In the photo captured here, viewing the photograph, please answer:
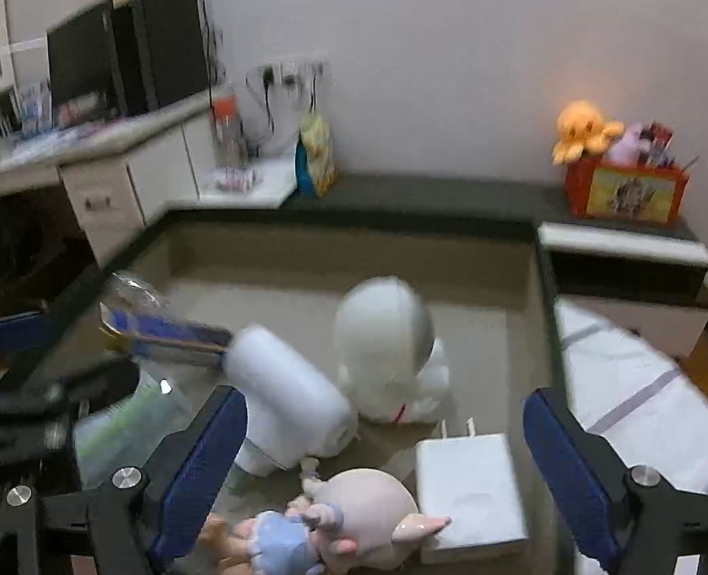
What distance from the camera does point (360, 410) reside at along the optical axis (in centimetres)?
18.4

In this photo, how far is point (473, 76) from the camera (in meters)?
1.041

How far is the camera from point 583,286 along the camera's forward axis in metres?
0.901

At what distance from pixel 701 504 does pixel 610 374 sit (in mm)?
165

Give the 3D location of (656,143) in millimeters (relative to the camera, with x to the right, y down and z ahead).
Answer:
(848, -409, 903)

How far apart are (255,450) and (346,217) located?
0.540 feet

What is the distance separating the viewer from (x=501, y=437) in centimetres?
15.8

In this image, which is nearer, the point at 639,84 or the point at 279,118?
the point at 639,84

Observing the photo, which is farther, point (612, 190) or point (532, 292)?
point (612, 190)

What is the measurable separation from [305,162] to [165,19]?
626 mm

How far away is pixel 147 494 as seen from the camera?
6.7 centimetres

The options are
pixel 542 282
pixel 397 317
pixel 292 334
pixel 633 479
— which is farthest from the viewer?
pixel 292 334

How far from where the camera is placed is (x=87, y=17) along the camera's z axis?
1.045 meters

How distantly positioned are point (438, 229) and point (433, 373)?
0.109 m

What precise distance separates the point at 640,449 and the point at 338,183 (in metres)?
1.180

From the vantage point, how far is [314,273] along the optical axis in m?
0.294

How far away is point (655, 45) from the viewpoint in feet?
2.610

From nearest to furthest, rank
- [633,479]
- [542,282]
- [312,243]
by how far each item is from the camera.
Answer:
[633,479], [542,282], [312,243]

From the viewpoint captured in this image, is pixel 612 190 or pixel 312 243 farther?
pixel 612 190

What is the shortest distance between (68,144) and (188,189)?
0.425 metres

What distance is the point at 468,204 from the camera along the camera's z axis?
1067 millimetres

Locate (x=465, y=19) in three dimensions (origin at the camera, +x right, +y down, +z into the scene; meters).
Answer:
(0.293, -0.737, 0.948)

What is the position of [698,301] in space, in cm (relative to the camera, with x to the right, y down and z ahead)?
(89.5, 4.0, 81.9)
